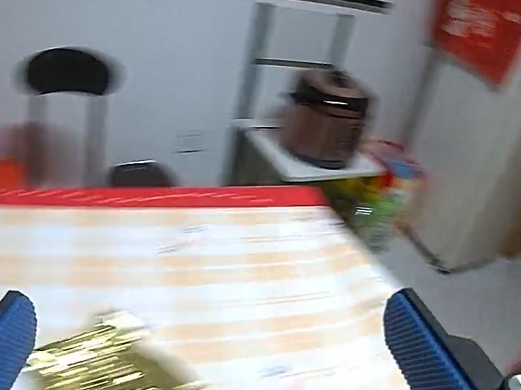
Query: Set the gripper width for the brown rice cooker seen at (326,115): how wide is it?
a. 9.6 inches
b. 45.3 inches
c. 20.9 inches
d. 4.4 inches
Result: a
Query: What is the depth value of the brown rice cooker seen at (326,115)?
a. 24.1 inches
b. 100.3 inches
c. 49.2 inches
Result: c
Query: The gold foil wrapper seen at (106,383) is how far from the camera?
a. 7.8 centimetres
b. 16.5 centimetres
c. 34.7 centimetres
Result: c
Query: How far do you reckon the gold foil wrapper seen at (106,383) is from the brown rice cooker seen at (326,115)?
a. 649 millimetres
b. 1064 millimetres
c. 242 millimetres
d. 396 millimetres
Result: b
